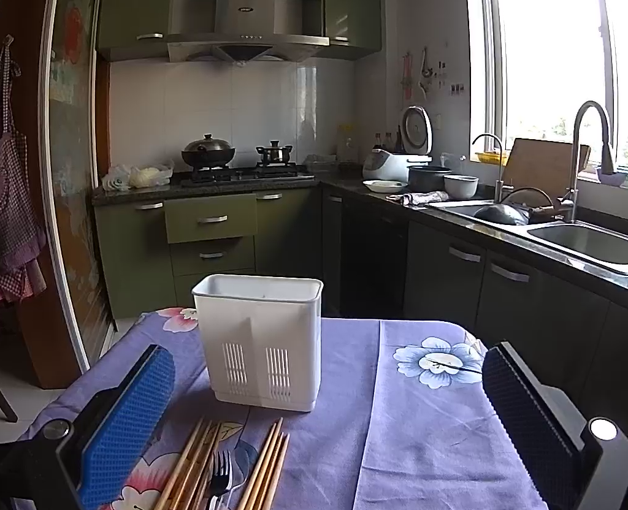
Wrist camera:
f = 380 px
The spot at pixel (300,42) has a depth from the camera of 1.91m.
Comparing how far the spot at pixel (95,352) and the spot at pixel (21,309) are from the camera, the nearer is the spot at pixel (21,309).
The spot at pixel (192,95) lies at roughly 2.21m from the camera.
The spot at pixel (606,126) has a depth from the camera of 0.79m.
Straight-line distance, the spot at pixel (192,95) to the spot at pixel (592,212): 2.29m.
